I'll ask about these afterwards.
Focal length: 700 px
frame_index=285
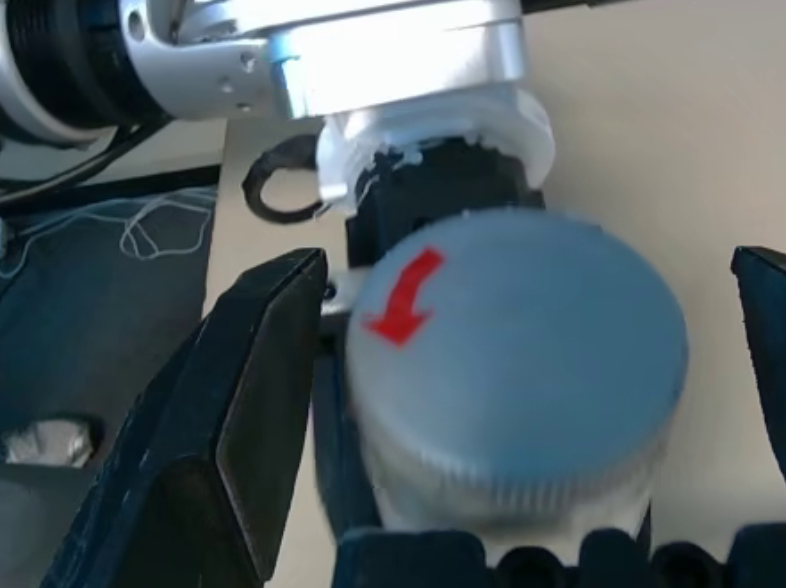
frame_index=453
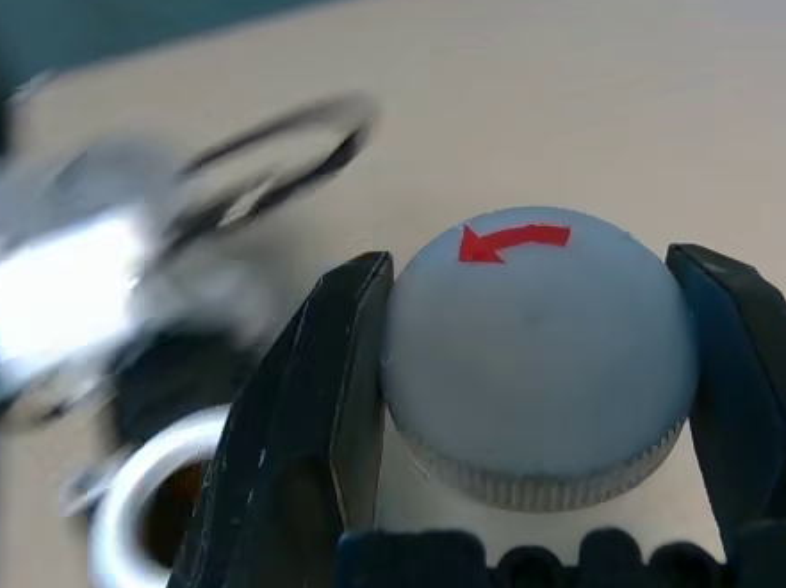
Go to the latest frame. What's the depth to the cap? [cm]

It's 10.3cm away.

